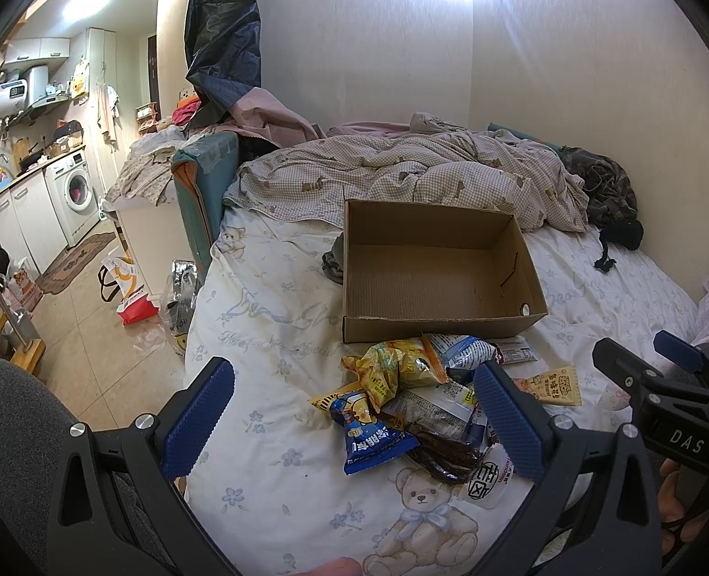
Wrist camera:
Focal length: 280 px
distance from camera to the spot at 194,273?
The distance from the camera to the spot at 194,273 is 819 millimeters.
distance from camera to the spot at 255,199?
The distance from the camera to the spot at 255,199 is 709 millimeters.
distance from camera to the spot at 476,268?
The distance from the camera to the spot at 476,268 is 474 millimeters.
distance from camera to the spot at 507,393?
The distance from the camera to the spot at 507,393 is 82 millimeters.
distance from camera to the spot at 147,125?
The distance from the camera to the spot at 147,125 is 2315 millimeters.
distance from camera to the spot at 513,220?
The distance from the camera to the spot at 513,220 is 408 millimeters.
